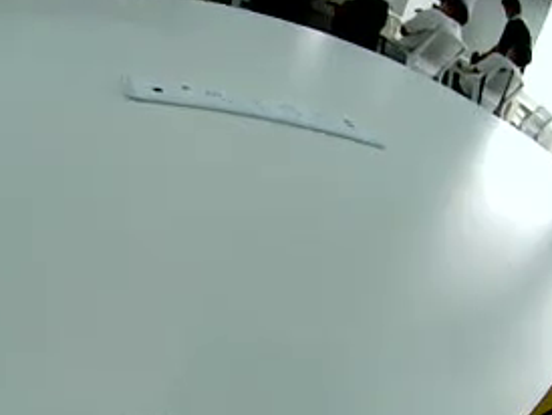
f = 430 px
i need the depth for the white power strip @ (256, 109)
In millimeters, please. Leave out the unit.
410
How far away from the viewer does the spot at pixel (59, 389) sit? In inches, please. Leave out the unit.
5.7
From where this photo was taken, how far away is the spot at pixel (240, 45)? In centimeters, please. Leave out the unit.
58.4
